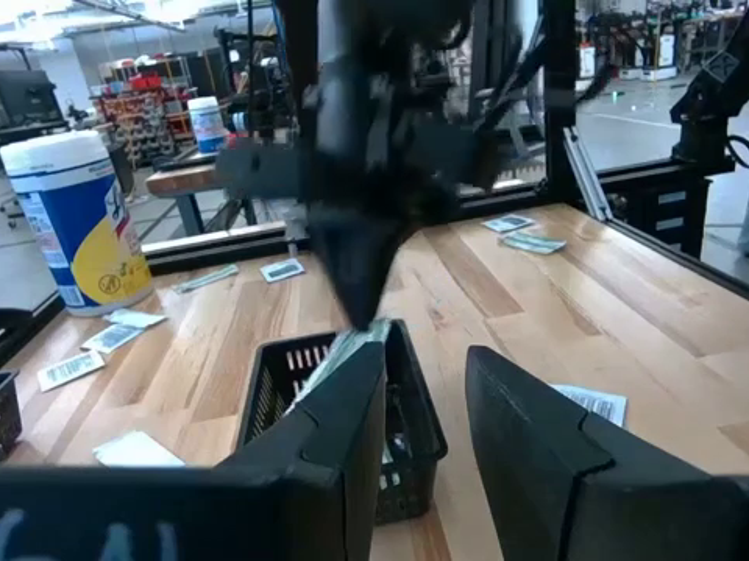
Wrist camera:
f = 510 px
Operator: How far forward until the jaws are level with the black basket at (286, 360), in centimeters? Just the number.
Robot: 24
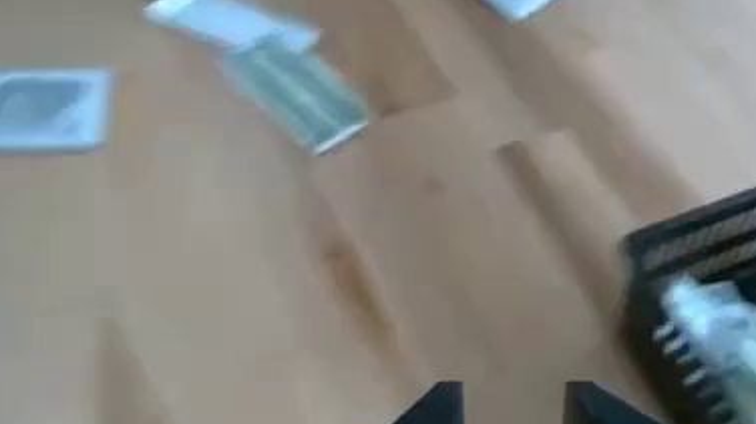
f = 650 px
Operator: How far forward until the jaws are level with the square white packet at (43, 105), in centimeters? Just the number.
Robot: 23
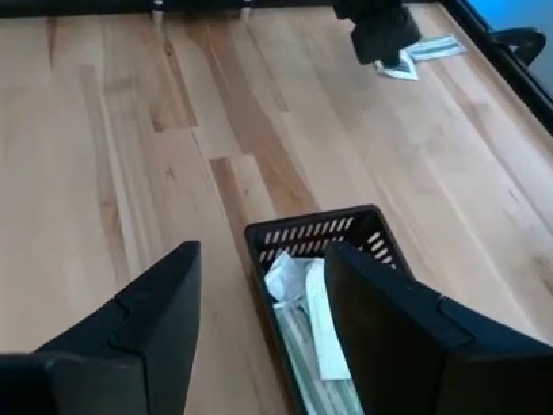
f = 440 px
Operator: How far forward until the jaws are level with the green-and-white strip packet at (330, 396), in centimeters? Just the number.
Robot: 13
